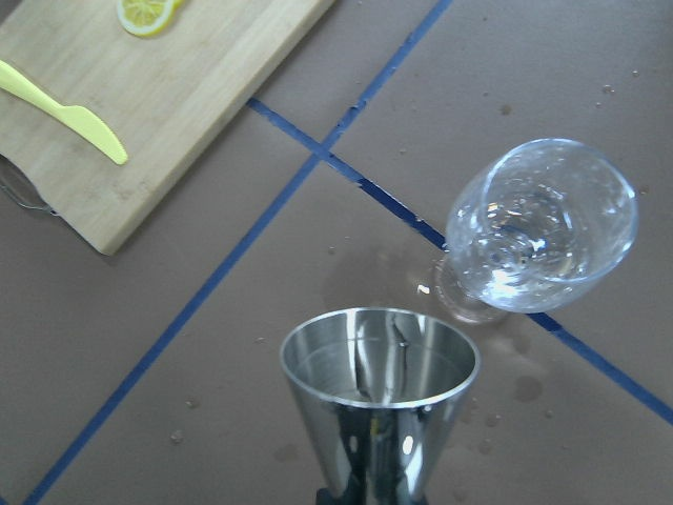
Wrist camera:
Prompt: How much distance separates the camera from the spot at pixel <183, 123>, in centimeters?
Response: 42.7

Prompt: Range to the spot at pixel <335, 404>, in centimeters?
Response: 15.2

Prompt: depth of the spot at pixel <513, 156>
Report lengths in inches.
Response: 8.5

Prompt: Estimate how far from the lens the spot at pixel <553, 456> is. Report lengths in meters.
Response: 0.361

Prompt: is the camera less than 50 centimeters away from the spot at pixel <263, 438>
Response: Yes

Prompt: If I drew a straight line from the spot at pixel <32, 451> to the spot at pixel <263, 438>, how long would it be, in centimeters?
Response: 19.8

